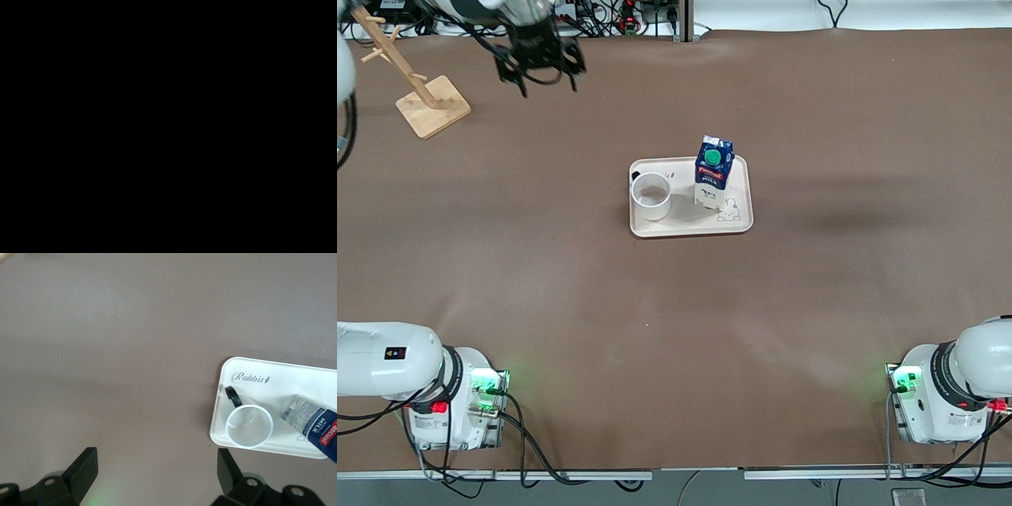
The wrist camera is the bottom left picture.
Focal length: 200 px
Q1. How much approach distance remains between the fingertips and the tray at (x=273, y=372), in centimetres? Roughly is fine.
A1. 31cm more.

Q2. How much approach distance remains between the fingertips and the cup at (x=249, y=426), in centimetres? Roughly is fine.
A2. 33cm more.

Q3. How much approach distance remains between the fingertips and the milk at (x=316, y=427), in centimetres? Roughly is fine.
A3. 21cm more.

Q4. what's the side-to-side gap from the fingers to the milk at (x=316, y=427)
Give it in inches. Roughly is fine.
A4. About 11in right.

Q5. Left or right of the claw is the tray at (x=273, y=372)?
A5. My answer: right.

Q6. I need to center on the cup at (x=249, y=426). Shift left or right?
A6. Right for the cup at (x=249, y=426).

